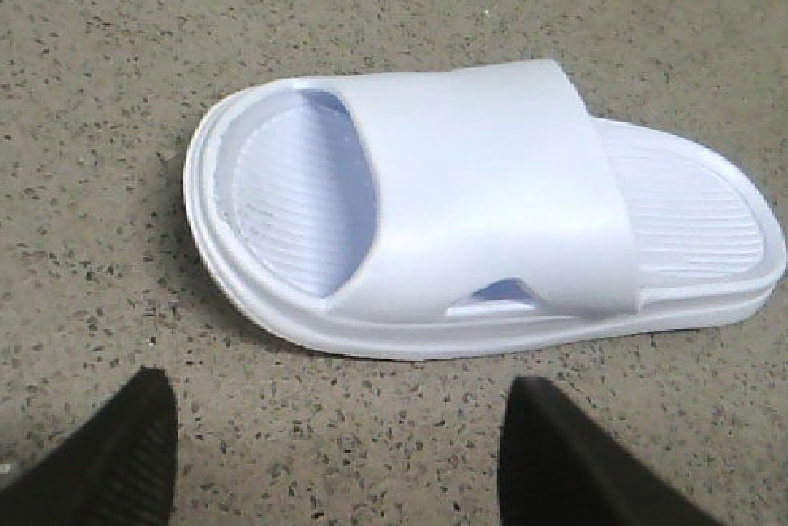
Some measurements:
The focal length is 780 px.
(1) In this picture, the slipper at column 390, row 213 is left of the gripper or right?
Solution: Right
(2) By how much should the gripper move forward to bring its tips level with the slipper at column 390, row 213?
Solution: 3.9 inches
